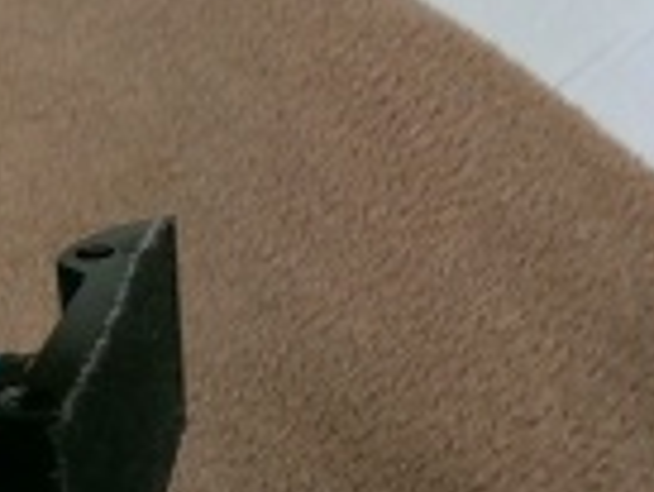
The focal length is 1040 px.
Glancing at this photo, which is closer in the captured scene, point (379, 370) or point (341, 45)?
point (379, 370)

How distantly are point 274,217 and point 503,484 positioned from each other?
0.227 ft

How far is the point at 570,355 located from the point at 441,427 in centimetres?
2.6

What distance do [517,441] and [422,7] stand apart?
10.3cm

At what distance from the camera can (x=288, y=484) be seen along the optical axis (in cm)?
17.5

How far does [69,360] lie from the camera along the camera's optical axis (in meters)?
0.079

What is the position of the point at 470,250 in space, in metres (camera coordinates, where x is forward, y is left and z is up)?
(0.196, -0.027, -0.001)

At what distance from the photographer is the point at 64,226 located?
0.691 ft

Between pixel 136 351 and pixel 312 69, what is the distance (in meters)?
0.143

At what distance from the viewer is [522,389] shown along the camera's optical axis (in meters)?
0.179

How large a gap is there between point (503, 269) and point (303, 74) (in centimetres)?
6.5

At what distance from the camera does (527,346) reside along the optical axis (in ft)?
0.604

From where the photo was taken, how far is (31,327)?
197 mm

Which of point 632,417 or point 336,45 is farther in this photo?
point 336,45

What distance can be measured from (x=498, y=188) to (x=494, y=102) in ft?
0.069

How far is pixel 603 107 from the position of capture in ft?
0.745

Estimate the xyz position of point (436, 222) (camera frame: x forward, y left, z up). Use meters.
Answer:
(0.201, -0.021, 0.005)

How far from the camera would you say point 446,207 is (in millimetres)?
202

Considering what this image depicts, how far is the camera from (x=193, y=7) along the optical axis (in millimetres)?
240

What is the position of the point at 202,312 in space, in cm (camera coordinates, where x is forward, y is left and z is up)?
(19.5, 2.3, -1.3)

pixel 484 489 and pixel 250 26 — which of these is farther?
pixel 250 26
